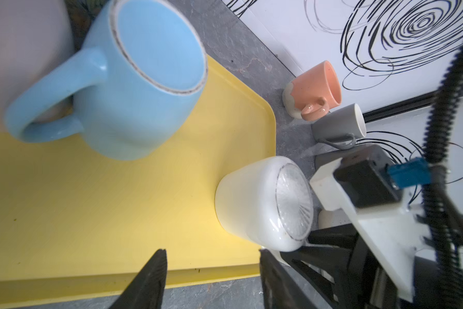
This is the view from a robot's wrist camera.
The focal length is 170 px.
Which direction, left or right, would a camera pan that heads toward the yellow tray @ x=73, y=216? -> Left
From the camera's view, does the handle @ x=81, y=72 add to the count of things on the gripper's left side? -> Yes
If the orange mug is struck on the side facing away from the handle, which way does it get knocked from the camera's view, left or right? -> Left
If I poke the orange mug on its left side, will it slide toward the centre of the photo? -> No
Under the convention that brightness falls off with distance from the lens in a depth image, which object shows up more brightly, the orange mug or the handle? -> The handle
